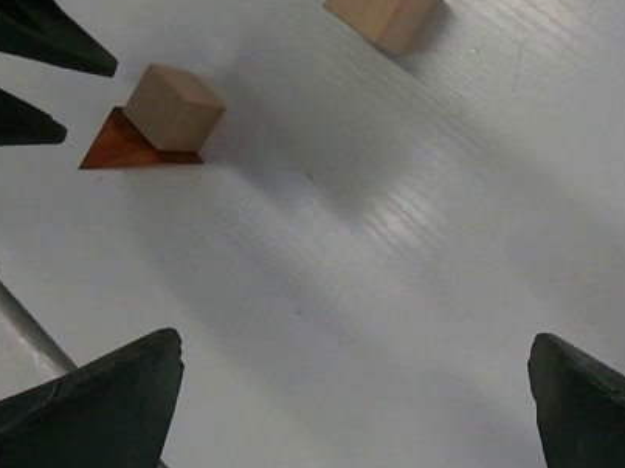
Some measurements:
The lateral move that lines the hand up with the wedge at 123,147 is 122 mm left.
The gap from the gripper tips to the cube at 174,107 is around 184 mm.
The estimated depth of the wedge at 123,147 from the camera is 304 mm.
